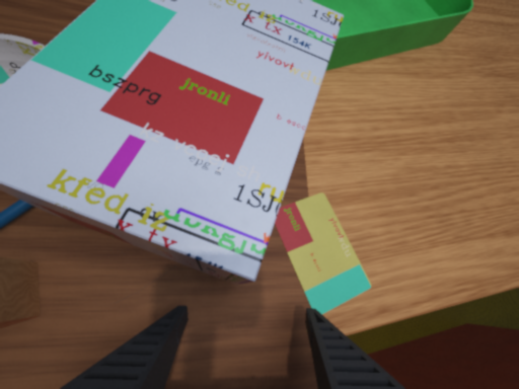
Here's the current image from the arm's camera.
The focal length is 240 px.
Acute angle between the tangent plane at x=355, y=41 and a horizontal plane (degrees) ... 90
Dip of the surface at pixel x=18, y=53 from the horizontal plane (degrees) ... 75
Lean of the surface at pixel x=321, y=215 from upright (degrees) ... 90
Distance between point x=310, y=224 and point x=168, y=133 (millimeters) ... 132
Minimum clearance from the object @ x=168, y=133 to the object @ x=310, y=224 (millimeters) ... 6
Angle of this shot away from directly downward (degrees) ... 24
